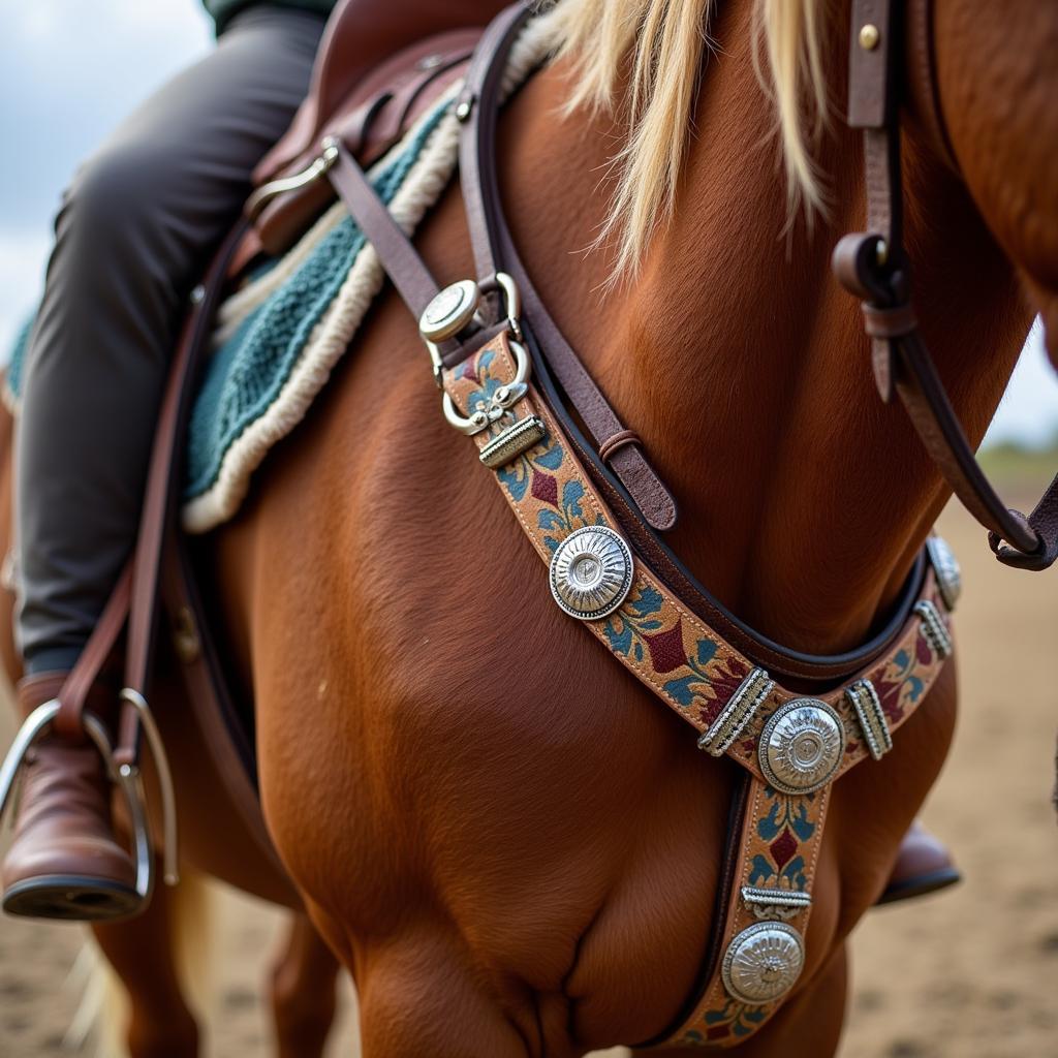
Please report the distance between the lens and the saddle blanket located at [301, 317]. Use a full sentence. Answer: Measured from the camera, the saddle blanket located at [301, 317] is 5.2 feet away.
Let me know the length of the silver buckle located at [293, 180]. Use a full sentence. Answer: Measured end to end, the silver buckle located at [293, 180] is approximately 0.3 feet.
